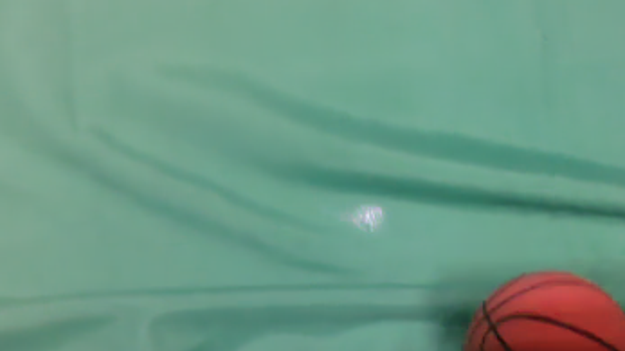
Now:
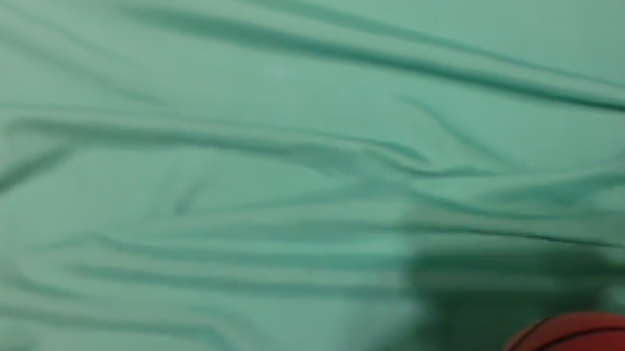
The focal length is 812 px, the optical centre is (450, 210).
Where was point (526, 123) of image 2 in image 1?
out of view
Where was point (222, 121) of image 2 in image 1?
[422, 292]
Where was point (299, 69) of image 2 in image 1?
[517, 219]
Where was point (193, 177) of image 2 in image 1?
out of view
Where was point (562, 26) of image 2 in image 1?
out of view
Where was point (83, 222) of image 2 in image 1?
out of view
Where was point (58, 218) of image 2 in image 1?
out of view
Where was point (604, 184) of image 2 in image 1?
out of view
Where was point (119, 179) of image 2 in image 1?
out of view
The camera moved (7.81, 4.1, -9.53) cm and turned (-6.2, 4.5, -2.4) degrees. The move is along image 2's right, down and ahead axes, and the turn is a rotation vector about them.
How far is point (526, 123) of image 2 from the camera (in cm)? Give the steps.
Match in image 1: out of view, so can't triangulate
Estimated depth: about 43.0 cm
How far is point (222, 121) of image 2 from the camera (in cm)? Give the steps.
Match in image 1: (422, 292)
Lens distortion: small
Without the rotation = (422, 292) rotated by (6.2, -4.5, 2.4) degrees = (357, 201)
Parallax in x = 357 - 222 = 135 px
Pixels from centre = 357 - 450 = -93 px
Depth = (focal length * move right - pixels from centre * move ahead) / parallax = (812 * 7.81 - (-93) * (-9.53)) / 135 = (6341.72 - 886.29) / 135 = 5455.43 / 135 = 40.4 cm
